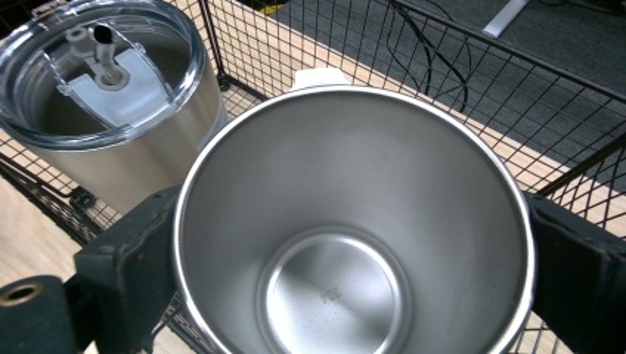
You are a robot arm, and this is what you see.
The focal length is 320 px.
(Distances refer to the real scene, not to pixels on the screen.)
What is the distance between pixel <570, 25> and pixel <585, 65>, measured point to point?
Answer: Pixel <570, 25> and pixel <585, 65> are 27.3 cm apart.
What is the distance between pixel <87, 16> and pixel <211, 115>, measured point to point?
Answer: Pixel <87, 16> and pixel <211, 115> are 7.4 cm apart.
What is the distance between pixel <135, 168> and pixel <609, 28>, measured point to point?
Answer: Pixel <135, 168> and pixel <609, 28> are 211.3 cm apart.
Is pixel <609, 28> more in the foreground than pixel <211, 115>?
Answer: No
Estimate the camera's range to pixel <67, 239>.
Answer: Pixel <67, 239> is at a depth of 27.2 cm.
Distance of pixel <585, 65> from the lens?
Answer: From where the picture was taken, pixel <585, 65> is about 136.7 cm away.
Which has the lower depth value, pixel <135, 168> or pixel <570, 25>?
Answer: Looking at pixel <135, 168> and pixel <570, 25>, the camera sits closer to pixel <135, 168>.
